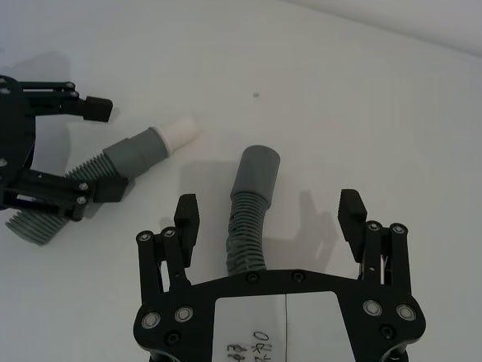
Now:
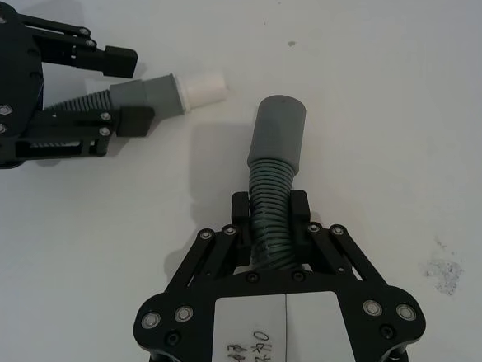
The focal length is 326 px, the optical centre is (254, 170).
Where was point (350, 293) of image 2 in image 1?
on the gripper
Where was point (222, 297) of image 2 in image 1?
on the gripper
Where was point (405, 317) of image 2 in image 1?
on the gripper
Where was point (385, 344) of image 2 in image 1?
on the gripper
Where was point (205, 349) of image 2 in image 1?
on the gripper
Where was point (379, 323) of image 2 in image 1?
on the gripper
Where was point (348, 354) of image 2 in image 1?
on the gripper
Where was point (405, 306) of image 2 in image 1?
on the gripper
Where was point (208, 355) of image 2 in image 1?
on the gripper
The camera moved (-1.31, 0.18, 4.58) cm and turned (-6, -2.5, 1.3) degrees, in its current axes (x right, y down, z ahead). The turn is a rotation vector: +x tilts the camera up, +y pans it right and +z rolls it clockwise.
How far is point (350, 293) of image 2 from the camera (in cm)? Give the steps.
Same point in image 1: it moves with the camera, so can't triangulate
Depth by eye: about 11.0 cm
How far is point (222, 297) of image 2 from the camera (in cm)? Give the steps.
Same point in image 1: it moves with the camera, so can't triangulate
Depth by eye: about 11.1 cm
